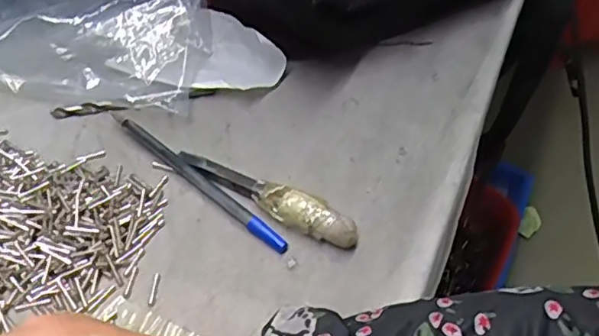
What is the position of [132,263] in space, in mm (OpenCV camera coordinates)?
(-87, 50, 304)

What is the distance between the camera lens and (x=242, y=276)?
0.301m

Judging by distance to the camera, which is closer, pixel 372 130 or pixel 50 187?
pixel 50 187

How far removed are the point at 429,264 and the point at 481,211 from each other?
77.1 centimetres

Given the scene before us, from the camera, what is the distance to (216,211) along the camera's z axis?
0.324 metres

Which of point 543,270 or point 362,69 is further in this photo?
point 543,270

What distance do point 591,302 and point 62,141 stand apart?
0.296m

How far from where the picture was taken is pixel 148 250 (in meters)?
0.310

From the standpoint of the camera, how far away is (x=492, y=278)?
1.020 metres

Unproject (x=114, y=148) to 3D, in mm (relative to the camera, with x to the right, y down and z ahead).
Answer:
(-111, -12, 351)

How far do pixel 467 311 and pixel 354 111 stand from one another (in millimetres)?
173

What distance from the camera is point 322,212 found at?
308 millimetres

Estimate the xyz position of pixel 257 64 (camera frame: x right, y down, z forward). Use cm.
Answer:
(-2.8, -6.9, 39.0)

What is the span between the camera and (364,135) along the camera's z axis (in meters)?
0.364

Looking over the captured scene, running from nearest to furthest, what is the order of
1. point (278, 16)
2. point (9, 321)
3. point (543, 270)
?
point (9, 321), point (278, 16), point (543, 270)

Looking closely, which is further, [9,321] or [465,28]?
[465,28]

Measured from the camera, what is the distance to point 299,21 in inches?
13.82

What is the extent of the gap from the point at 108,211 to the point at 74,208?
0.017m

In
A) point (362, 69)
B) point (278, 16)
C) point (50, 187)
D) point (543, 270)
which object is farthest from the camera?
point (543, 270)

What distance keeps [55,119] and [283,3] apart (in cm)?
15.9

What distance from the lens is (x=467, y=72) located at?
1.290ft

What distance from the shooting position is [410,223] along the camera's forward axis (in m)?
0.322

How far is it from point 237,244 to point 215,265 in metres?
0.016
